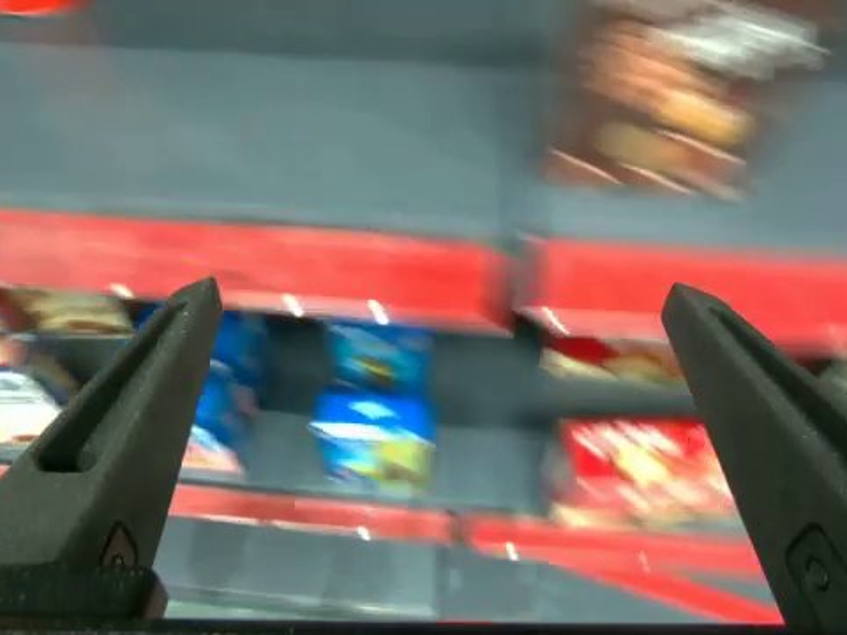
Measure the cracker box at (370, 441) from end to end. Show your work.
True span ≈ 10.3 cm
Opposite edges: (317, 436), (431, 448)
Span in pixels = √((431 - 317)² + (448 - 436)²) = 115 px
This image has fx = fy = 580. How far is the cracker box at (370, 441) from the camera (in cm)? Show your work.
Depth = focal length × true span / span in pixels = 580 × 10.3 / 115 = 51.9 cm
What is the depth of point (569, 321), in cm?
27.7
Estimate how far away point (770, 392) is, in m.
0.088
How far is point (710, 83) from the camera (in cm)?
24.0
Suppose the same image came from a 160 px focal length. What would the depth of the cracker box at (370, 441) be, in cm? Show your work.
Depth = focal length × true span / span in pixels = 160 × 10.3 / 115 = 14.3 cm
